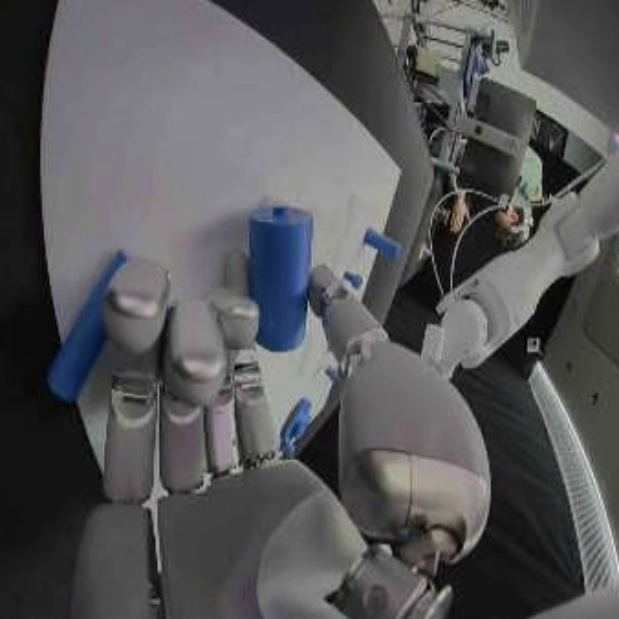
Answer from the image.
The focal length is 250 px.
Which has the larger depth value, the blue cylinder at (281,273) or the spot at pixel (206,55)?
the blue cylinder at (281,273)
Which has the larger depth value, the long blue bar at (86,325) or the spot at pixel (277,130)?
the spot at pixel (277,130)
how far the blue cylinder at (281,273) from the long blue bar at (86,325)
9 cm
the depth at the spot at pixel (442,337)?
37 cm
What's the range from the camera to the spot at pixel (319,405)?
46 cm
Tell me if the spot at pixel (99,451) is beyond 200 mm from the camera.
no
